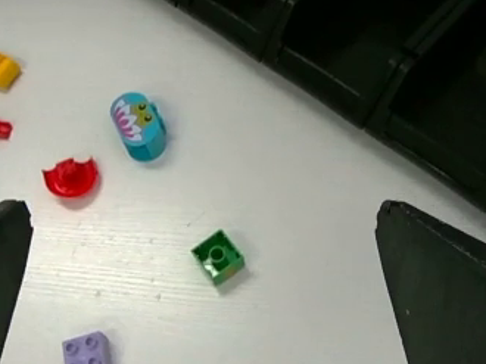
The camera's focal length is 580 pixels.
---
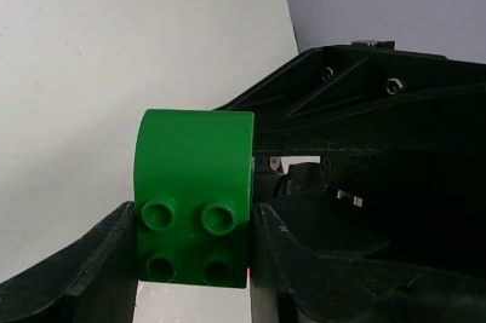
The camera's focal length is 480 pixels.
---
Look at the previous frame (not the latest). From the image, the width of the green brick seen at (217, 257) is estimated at 0.034 meters.
